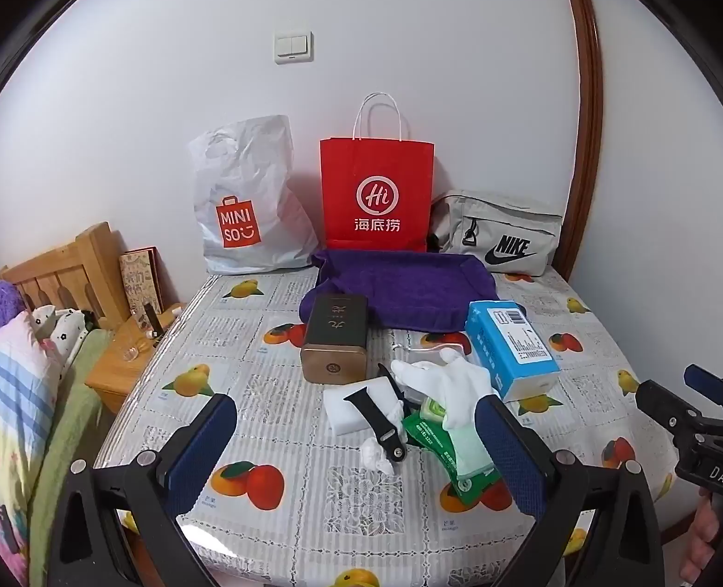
Query: What's the z-distance of the blue-and-white tissue pack at (511, 348) from the camera? Tell me briefly.
Result: Close to 33.8cm.
Query: What's the z-distance of the table at (277, 512) from the camera? Tell me briefly.
Result: Close to 21.2cm.
Query: What's the z-distance of the grey Nike pouch at (500, 236) from the camera? Tell me briefly.
Result: Close to 58.8cm.
Query: What's the z-distance of the black rubber watch strap at (377, 419) from the camera? Tell me briefly.
Result: Close to 28.5cm.
Query: What's the z-distance of the crumpled white scrap at (377, 454) from the camera? Tell me briefly.
Result: Close to 26.8cm.
Query: What's the z-distance of the white foam block at (347, 408) from the camera? Tell me briefly.
Result: Close to 29.1cm.
Query: In this image, is the pale green cuff at (470, 452) over 50cm away from the camera? True or false?
Result: False.
